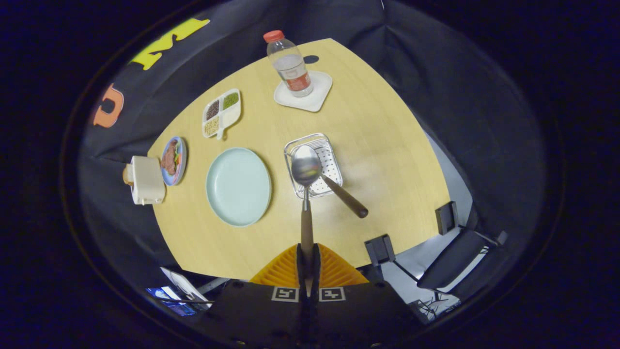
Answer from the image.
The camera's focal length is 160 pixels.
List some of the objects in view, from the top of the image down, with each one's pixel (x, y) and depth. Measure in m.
- white divided dish: [322, 82], 0.328 m
- white divided dish: [225, 118], 0.373 m
- silver metal basket: [320, 142], 0.319 m
- light blue plate: [238, 189], 0.356 m

